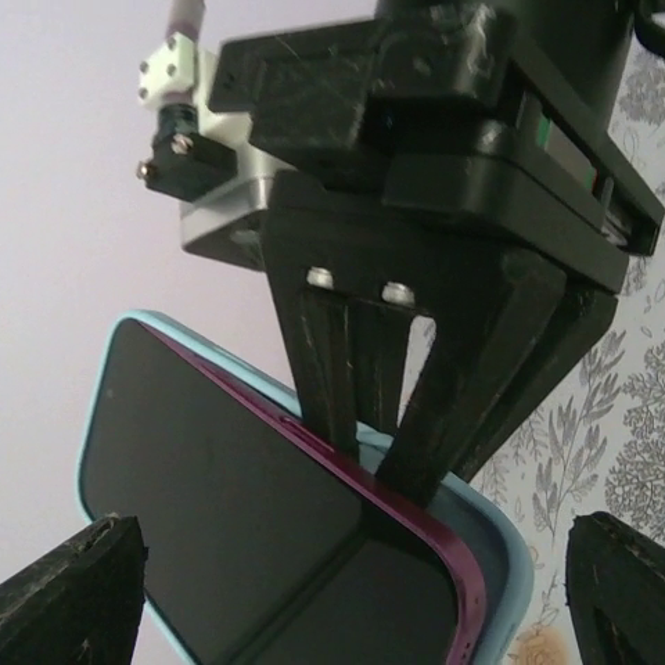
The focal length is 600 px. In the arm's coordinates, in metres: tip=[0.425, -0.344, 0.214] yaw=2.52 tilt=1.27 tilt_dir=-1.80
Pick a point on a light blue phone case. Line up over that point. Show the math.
Light blue phone case: pixel (467, 513)
Going straight down, the gripper lands at: (445, 569)
Offset right in the image ≈ -0.004 m
Offset up in the image ≈ 0.013 m
Image right, in the arm's axes = (cos(yaw), sin(yaw)) = (cos(2.52), sin(2.52)) = (-0.813, 0.582)
Image up, in the arm's axes = (-sin(yaw), cos(yaw)) = (-0.582, -0.813)
Move = offset right * image right + offset up * image up = -0.004 * (-0.813, 0.582) + 0.013 * (-0.582, -0.813) = (-0.004, -0.013) m
Goal = tip + move = (0.425, -0.344) + (-0.004, -0.013) = (0.421, -0.357) m
Distance to move = sqrt((-0.004)^2 + (-0.013)^2) = 0.014 m
Already lined up (within 0.02 m)? 0.014 < 0.02, so yes
